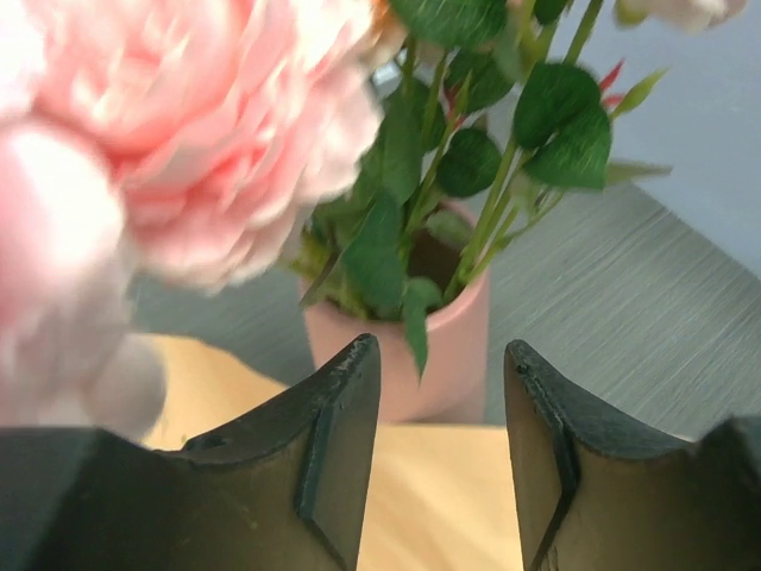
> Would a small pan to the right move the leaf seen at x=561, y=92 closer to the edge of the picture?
no
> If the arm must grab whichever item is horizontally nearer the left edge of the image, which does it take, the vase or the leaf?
the vase
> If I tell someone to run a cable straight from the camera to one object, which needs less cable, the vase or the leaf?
the leaf
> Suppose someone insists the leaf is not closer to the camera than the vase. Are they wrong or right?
wrong
